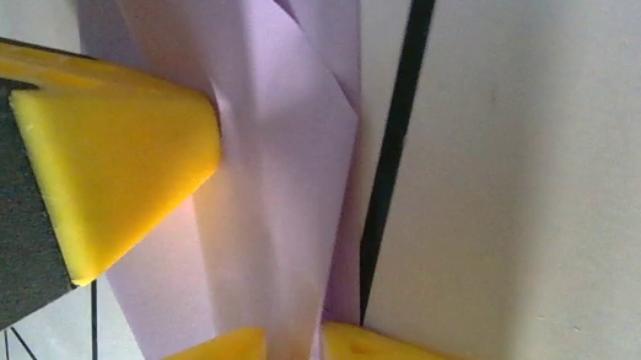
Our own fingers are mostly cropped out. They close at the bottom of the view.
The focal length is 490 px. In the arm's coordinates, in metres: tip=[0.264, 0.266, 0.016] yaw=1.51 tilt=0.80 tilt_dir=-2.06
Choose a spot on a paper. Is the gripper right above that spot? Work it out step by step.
Paper: pixel (236, 12)
Going straight down, the gripper lands at: (307, 340)
Error right in the image: about -0.016 m
Error up in the image: about 0.065 m
Image right, in the arm's axes = (cos(yaw), sin(yaw)) = (cos(1.51), sin(1.51)) = (0.061, 0.998)
Image up, in the arm's axes = (-sin(yaw), cos(yaw)) = (-0.998, 0.061)
Move = error right * image right + error up * image up = -0.016 * (0.061, 0.998) + 0.065 * (-0.998, 0.061) = (-0.066, -0.012) m
New position = tip + move = (0.264, 0.266) + (-0.066, -0.012) = (0.198, 0.254) m
Length of the move = sqrt((-0.066)^2 + (-0.012)^2) = 0.067 m
Lined up (within 0.02 m)? 0.067 >= 0.02, so no
